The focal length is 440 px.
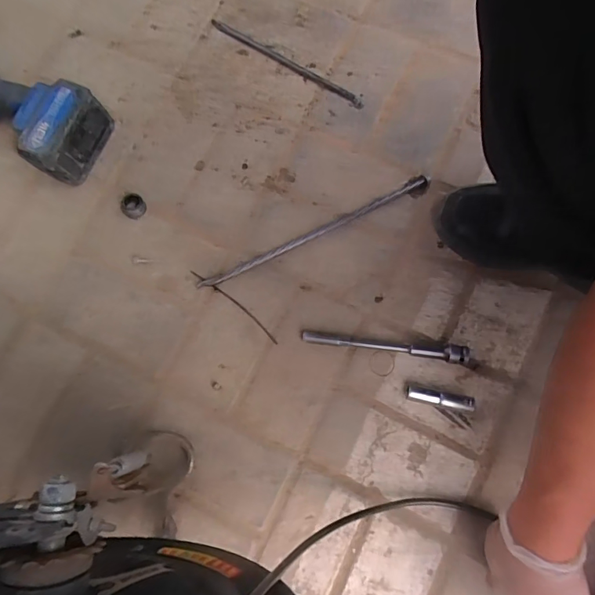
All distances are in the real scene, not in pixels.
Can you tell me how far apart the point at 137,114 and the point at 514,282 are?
0.56m

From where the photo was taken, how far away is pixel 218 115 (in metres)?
0.62

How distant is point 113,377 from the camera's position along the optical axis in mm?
555

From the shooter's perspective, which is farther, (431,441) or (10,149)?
(10,149)

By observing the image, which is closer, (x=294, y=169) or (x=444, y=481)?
(x=444, y=481)

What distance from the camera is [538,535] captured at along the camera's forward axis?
0.36 metres

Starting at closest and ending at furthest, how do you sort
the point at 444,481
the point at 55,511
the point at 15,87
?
1. the point at 55,511
2. the point at 444,481
3. the point at 15,87

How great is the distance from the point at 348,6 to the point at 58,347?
24.52 inches

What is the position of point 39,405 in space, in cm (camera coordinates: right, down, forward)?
(-32.3, 13.5, 55.0)

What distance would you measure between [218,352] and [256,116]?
33.4 cm

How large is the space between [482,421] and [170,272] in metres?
0.43

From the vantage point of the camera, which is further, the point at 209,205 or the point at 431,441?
the point at 209,205

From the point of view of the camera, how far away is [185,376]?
554mm

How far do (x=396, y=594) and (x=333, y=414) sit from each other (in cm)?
20.9

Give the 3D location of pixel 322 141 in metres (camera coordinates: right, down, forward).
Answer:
(0.035, -0.216, 0.610)

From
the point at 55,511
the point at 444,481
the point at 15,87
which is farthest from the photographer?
the point at 15,87

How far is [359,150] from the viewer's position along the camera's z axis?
607mm

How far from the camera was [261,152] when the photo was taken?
61.2 centimetres

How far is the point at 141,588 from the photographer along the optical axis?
1.030 ft

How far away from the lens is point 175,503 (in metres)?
0.52

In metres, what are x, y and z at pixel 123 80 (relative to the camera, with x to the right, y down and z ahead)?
(-0.251, -0.312, 0.634)

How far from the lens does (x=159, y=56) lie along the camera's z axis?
0.64 metres

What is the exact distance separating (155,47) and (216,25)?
0.10 meters
